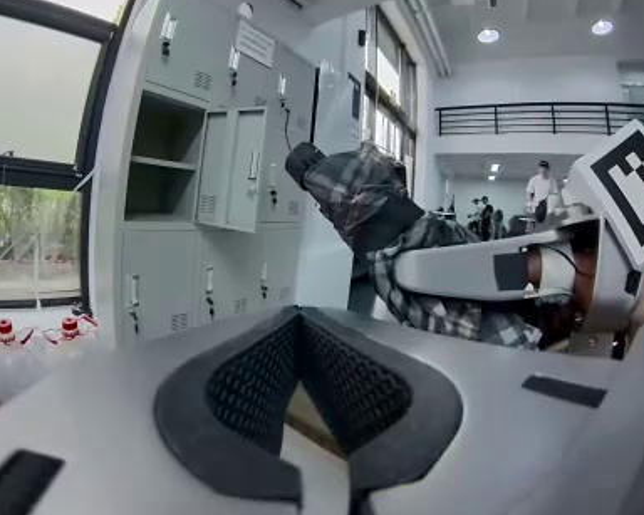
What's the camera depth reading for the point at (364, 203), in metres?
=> 0.18 m
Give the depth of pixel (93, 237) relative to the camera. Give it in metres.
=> 1.01 m
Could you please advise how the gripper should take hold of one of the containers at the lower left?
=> Grip it gently just below the cap.
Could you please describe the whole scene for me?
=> A gripper with dark, textured inner pads fills the foreground, and a second pale device with a black-and-white marker is on the right. Behind them are grey metal lockers, one of them open, beside tall windows. In the background is a bright, high-ceilinged room with a railed upper level and a few people.
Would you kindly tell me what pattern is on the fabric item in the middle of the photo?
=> A plaid check pattern.
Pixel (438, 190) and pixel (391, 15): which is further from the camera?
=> Pixel (438, 190)
